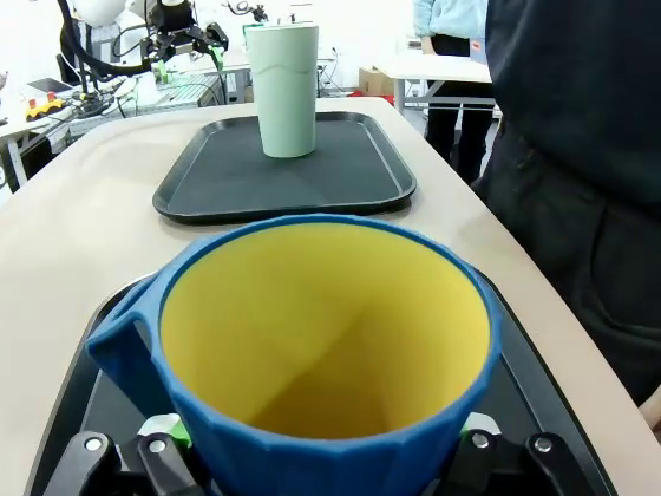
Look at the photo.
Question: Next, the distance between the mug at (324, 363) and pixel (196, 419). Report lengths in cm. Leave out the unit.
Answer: 7.2

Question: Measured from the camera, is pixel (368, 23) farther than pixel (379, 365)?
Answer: Yes.

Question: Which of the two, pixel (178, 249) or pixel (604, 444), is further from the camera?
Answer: pixel (178, 249)

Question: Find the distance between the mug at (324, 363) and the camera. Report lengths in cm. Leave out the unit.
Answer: 13.8

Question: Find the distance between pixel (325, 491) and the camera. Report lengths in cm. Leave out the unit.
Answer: 6.9

